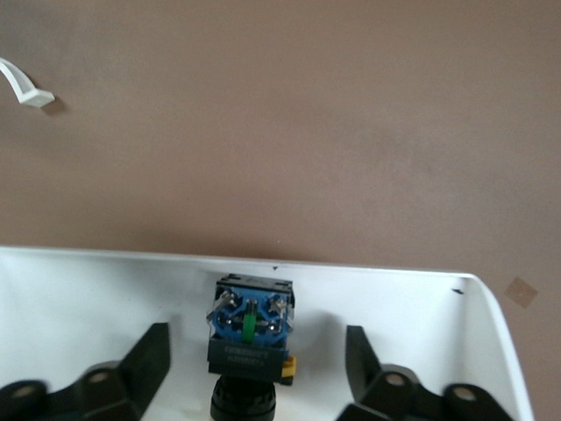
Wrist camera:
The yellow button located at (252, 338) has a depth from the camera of 14.6 cm.
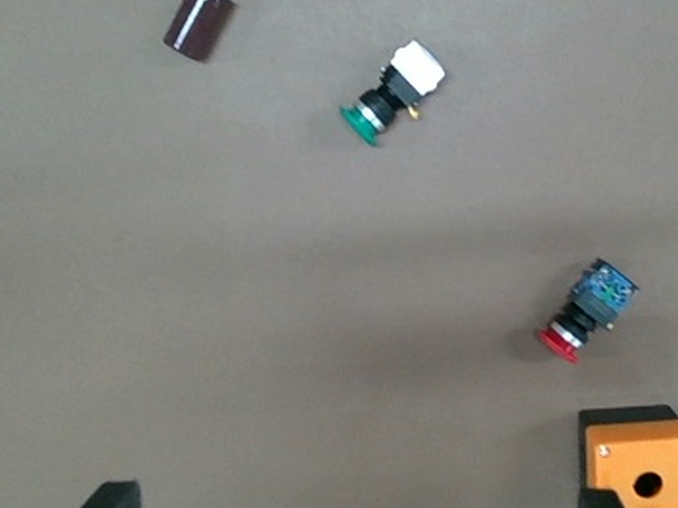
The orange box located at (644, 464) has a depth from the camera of 52.9 cm.
